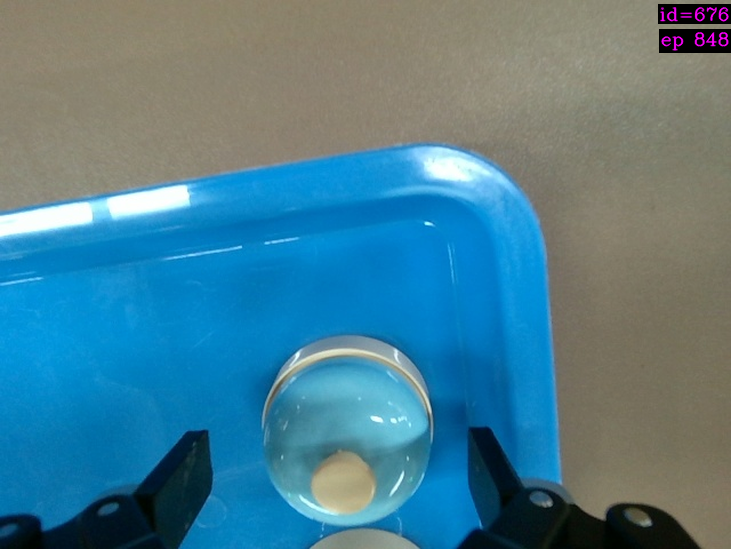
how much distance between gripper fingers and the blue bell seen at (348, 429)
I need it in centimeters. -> roughly 3 cm
